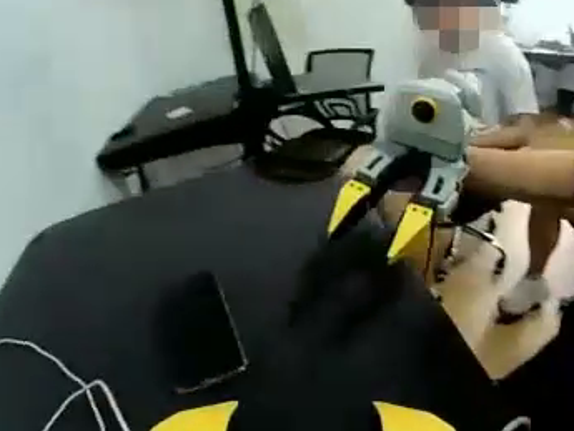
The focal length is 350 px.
Question: What's the 3D distance the black table seen at 108,283 to the dark phone seen at 205,331?
(a) 1262 millimeters (b) 208 millimeters (c) 380 millimeters (d) 692 millimeters
Answer: b

Question: Guess how far the monitor stand seen at 228,2 is from the lens.
(a) 1479 millimeters (b) 809 millimeters
Answer: b

Question: For the black table seen at 108,283 and the dark phone seen at 205,331, which is farther from the camera?
(a) the black table (b) the dark phone
Answer: a

Question: I'd like the distance from the camera to the point at 548,79.
(a) 1576 millimeters (b) 2780 millimeters
Answer: b

Question: Need to know the nearer one: the point at 431,197 or the point at 45,14.
(a) the point at 45,14 (b) the point at 431,197
Answer: b

